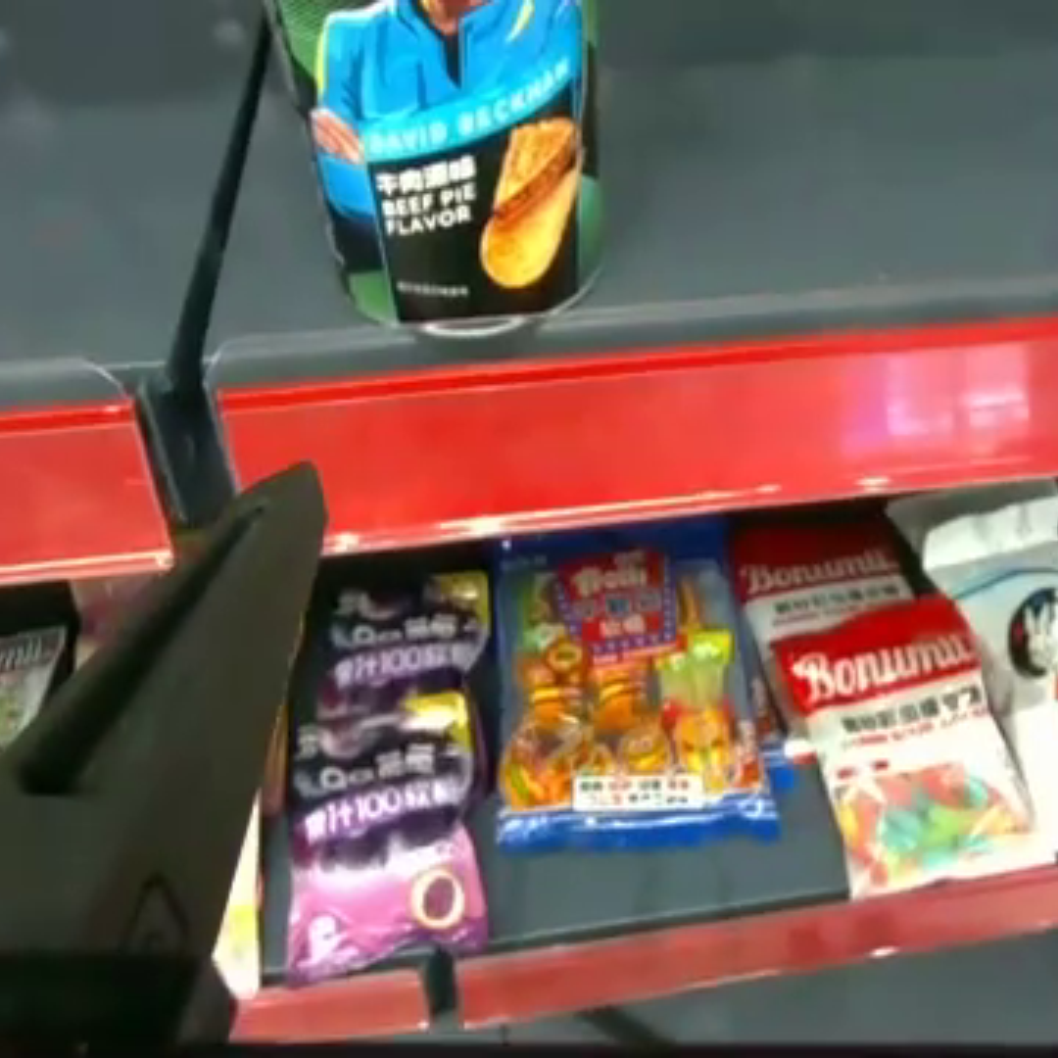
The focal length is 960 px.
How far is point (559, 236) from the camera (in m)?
0.207
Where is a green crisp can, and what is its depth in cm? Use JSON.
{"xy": [448, 148], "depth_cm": 18.3}
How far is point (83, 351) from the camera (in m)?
0.210
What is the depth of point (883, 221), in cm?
24.5
